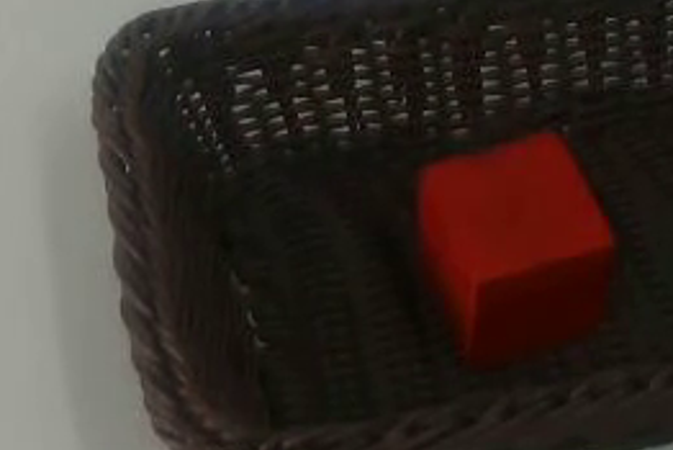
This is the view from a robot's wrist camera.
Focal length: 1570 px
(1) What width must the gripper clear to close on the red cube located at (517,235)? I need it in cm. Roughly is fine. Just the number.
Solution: 6
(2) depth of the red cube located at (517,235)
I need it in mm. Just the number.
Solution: 491
